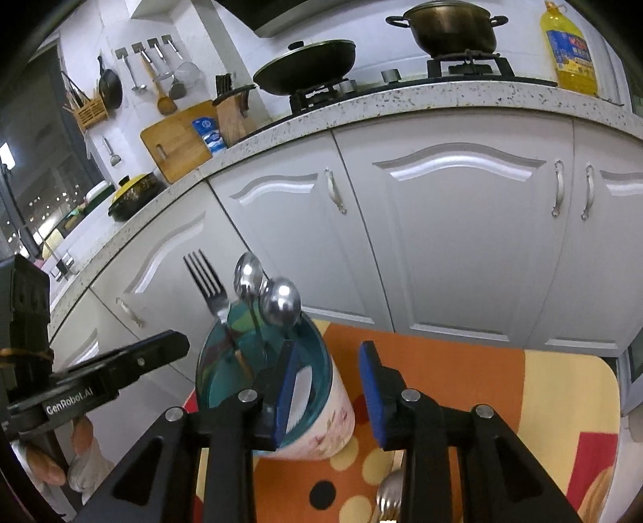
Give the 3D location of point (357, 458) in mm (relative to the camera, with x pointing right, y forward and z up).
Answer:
(34, 204, -173)

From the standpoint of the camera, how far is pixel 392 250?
0.56 meters

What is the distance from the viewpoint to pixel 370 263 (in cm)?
62.2

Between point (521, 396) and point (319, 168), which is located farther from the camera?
point (319, 168)

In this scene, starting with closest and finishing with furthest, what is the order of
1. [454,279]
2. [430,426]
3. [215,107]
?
[430,426] → [454,279] → [215,107]

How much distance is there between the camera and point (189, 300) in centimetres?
66.2

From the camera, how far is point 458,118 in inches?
10.92

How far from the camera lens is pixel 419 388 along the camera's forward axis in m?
0.23

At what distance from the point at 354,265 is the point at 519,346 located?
1.867ft

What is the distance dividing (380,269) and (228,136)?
83.9 cm

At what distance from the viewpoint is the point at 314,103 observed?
0.58m

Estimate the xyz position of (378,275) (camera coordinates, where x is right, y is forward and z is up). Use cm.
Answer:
(14.4, 64.2, 2.8)

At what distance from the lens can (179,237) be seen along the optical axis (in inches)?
24.11

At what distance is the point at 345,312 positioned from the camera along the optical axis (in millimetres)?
865

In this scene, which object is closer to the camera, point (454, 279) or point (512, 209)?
point (512, 209)

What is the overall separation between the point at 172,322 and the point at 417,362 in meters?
0.65

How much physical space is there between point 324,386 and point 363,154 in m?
0.41

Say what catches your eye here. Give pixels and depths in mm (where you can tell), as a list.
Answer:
- fork (209,287): 197 mm
- white spoon (299,392)
- cup (336,419): 170 mm
